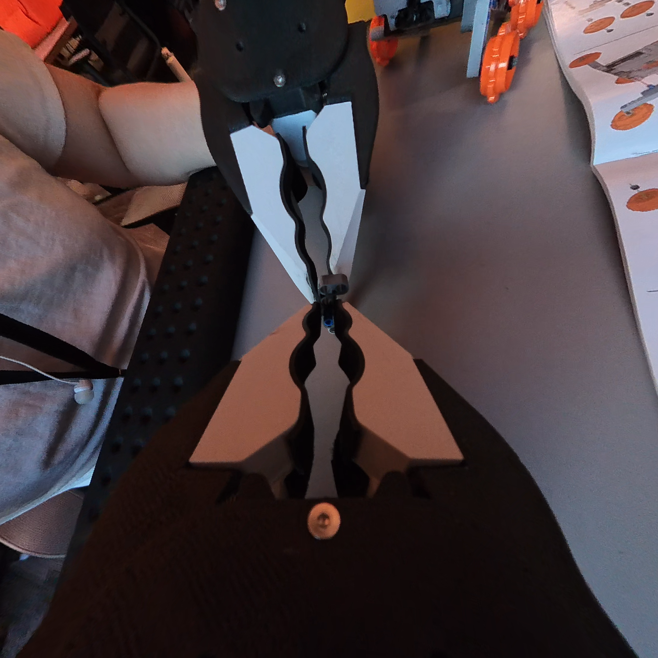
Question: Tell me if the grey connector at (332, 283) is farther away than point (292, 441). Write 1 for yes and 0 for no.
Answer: 1

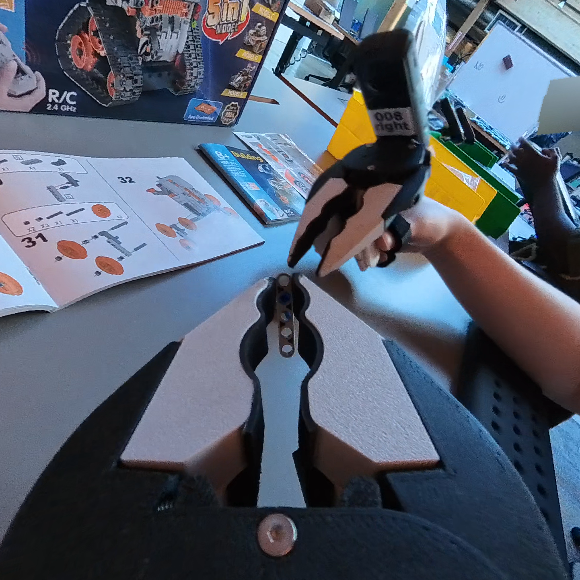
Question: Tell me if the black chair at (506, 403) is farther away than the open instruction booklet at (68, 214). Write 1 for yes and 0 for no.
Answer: 1

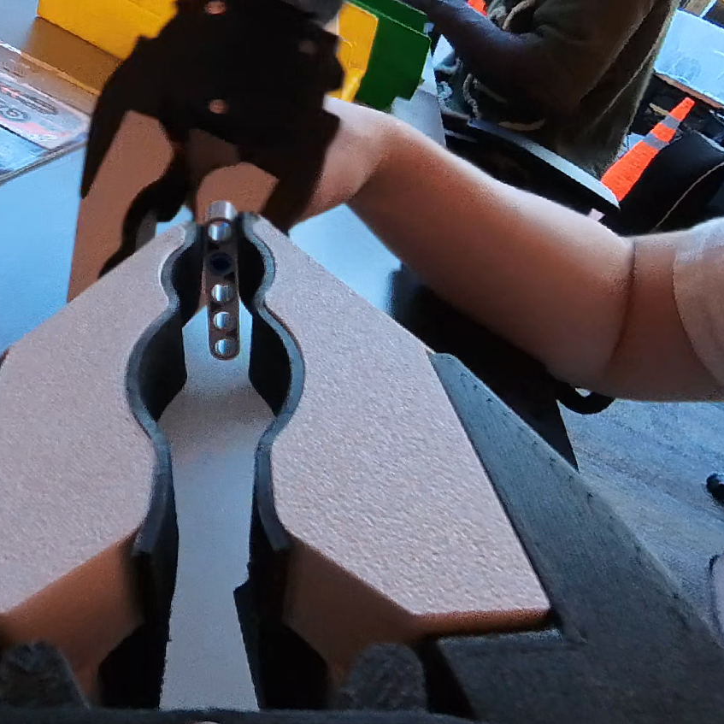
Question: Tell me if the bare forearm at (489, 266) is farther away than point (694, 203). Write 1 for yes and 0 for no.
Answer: 0

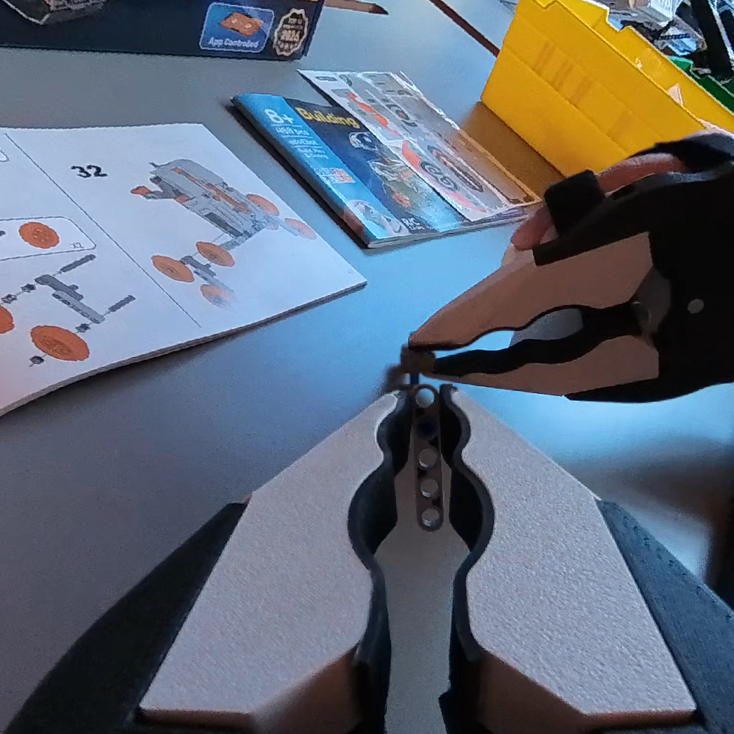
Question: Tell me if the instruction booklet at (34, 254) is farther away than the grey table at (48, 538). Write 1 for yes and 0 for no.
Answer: 1

